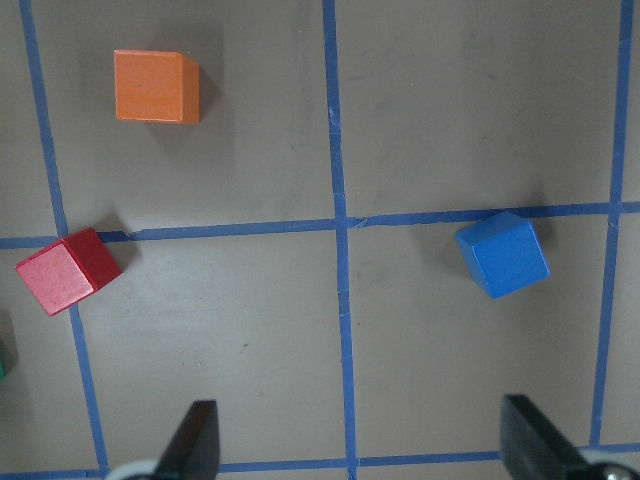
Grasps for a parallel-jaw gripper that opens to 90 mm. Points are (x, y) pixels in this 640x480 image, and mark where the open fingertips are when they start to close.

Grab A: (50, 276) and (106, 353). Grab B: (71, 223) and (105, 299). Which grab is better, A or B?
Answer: B

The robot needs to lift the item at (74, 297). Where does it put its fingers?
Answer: [[69, 310], [81, 223]]

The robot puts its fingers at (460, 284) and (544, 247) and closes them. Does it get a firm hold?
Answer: Yes

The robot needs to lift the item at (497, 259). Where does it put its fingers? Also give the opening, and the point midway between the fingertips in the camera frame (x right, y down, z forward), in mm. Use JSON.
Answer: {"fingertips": [[456, 268], [537, 234]], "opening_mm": 71, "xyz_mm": [146, 10, 388]}

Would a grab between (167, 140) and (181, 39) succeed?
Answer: Yes

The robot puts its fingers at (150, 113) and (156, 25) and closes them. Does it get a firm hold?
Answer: No

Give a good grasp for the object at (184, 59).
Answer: [[155, 147], [164, 31]]

